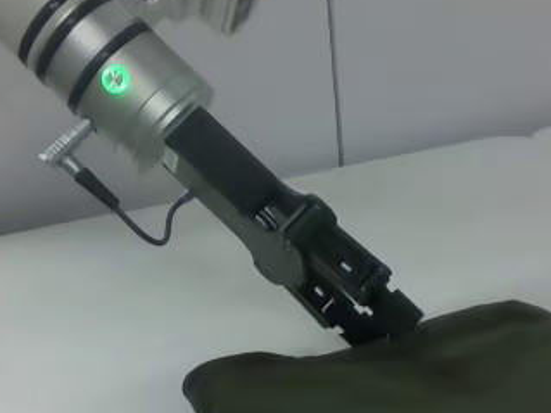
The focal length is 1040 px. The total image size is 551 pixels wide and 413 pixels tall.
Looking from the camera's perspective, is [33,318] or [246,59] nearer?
[33,318]

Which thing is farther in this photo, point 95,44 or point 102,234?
point 102,234

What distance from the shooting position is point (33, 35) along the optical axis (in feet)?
1.67

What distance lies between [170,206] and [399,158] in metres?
0.20

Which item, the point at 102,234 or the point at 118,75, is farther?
the point at 102,234

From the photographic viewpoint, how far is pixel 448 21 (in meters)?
0.90

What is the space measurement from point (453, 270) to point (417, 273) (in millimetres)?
23

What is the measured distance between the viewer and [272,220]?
52.5 cm

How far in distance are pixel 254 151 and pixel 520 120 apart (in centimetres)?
24.4

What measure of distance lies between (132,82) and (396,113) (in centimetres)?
43.9

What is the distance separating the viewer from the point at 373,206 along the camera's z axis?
795 mm

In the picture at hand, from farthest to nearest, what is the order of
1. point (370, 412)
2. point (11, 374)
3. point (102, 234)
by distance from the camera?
point (102, 234) > point (11, 374) > point (370, 412)

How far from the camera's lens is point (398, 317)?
1.816 ft

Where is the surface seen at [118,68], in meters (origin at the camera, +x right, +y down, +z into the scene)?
(-0.076, -0.067, 0.509)

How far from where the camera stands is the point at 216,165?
51.5 cm

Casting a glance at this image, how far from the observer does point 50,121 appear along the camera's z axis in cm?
82.9

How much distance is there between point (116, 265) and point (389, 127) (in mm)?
297

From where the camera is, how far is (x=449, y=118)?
36.54 inches

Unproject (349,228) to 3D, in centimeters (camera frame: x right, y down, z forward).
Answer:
(5.3, 1.6, 75.2)

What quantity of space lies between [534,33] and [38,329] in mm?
514

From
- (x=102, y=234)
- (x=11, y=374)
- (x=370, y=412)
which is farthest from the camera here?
(x=102, y=234)

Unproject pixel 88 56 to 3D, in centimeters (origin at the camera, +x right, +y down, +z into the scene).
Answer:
(-9.0, -7.2, 50.8)

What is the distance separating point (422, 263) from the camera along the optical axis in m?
0.68
